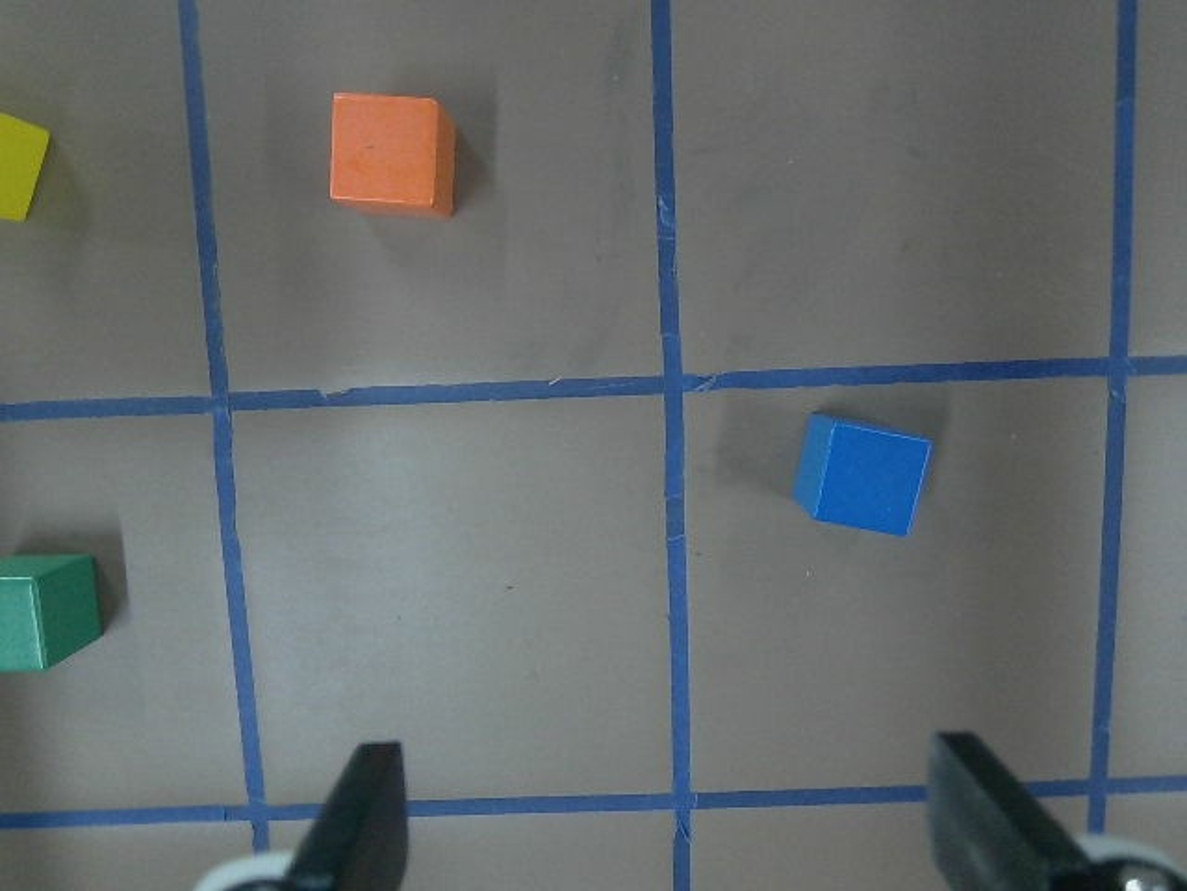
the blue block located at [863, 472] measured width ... 6.2 centimetres
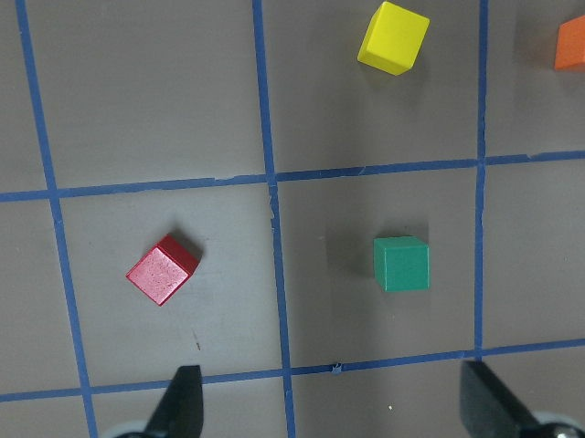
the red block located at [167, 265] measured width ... 6.2 centimetres
